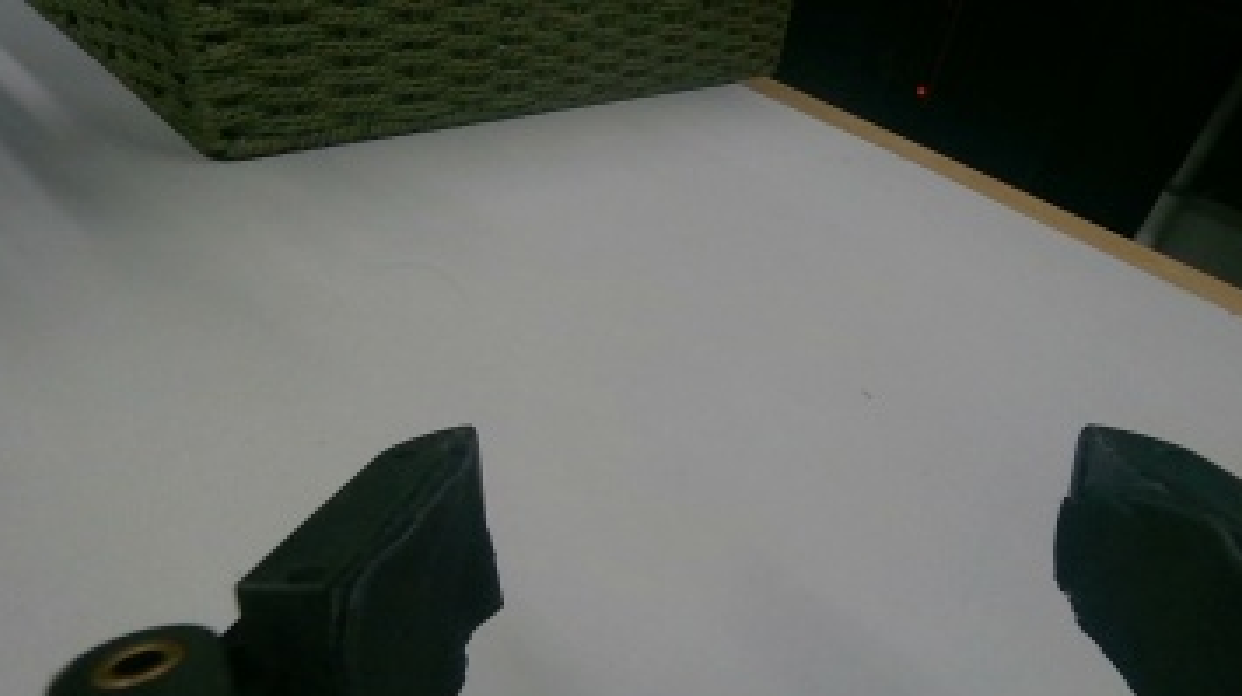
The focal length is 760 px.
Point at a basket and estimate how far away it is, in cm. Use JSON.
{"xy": [271, 78], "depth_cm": 30.3}
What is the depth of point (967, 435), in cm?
25.8
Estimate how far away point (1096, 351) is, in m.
0.321
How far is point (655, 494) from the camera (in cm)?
21.0
